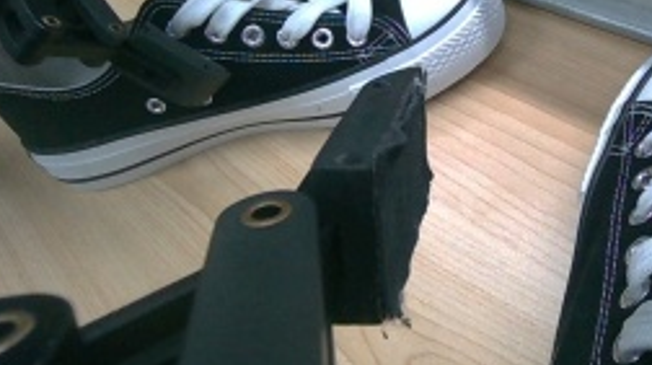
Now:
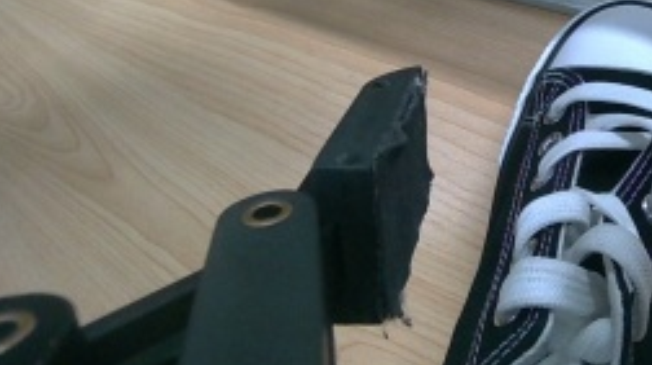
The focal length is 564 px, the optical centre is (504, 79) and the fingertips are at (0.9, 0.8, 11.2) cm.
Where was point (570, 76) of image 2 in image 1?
out of view
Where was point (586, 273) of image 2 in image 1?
out of view
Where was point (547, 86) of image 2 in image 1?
[636, 118]
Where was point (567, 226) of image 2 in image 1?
out of view
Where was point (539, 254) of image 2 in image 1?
out of view
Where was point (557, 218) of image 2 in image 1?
out of view
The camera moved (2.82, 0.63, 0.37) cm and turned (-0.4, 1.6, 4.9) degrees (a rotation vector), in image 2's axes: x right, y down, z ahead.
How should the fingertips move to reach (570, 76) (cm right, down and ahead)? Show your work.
Match in image 1: out of view, so can't triangulate
Depth ≈ 20.0 cm
Right of the camera = (x − centre x) × depth ÷ focal length = (570 − 504) × 20.0 ÷ 564 = 2.3 cm
Down from the camera = (y − centre y) × depth ÷ focal length = (76 − 79) × 20.0 ÷ 564 = -0.1 cm
From the fingertips = (right, down, depth) − fingertips = (2.3, -0.1, 20.0) − (0.9, 0.8, 11.2) = (1.4, -0.9, 8.8) cm
Between the fingers? no
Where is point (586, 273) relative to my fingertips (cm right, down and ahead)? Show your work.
Match in image 1: out of view, so can't triangulate
Depth ≈ 11.9 cm
Right of the camera = (x − centre x) × depth ÷ focal length = (586 − 504) × 11.9 ÷ 564 = 1.7 cm
Down from the camera = (y − centre y) × depth ÷ focal length = (273 − 79) × 11.9 ÷ 564 = 4.1 cm
From the fingertips = (right, down, depth) − fingertips = (1.7, 4.1, 11.9) − (0.9, 0.8, 11.2) = (0.8, 3.3, 0.7) cm
Between the fingers? no
